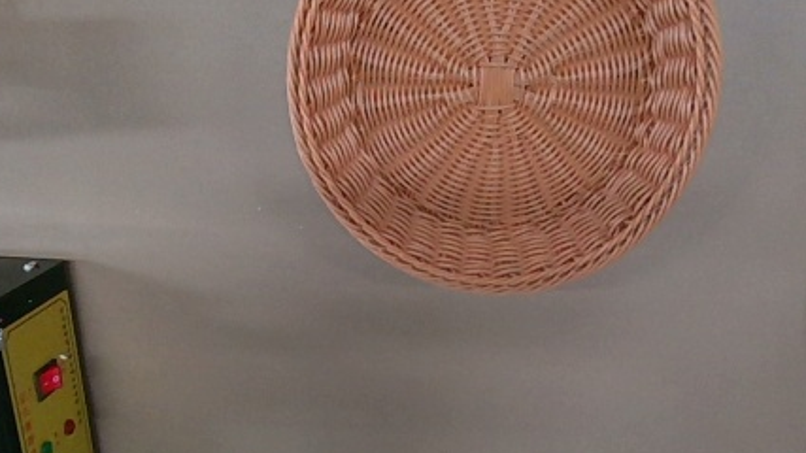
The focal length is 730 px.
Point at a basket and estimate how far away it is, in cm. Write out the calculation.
Location: (503, 72)
Edges: (289, 68), (720, 68)
Size in the image = 720 - 289 = 431 px
True size: about 28.9 cm
Depth = focal length * true size / size in the image = 730 * 28.9 / 431 = 48.9 cm
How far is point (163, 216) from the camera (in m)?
0.610
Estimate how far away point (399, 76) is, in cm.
54.1
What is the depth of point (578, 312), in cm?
61.1
